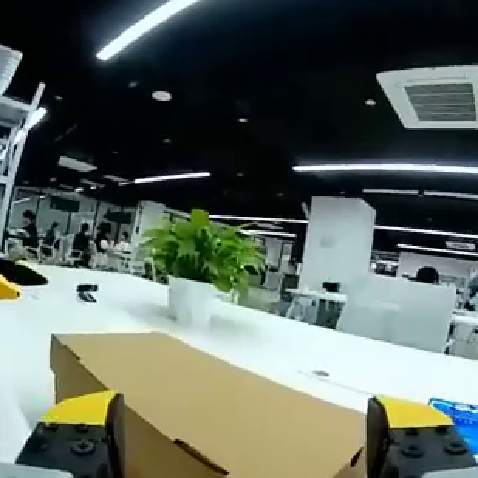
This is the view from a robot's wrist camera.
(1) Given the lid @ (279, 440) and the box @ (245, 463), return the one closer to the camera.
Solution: The box, by the look of it.
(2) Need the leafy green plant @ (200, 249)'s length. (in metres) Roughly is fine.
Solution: 0.37 metres or so.
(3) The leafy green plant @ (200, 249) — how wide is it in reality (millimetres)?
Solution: About 172 millimetres across.
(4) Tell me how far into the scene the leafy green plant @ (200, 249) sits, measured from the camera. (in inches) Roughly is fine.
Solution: Close to 36 inches.
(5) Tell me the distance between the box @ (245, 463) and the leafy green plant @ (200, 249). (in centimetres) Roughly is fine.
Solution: They're about 77 centimetres apart.
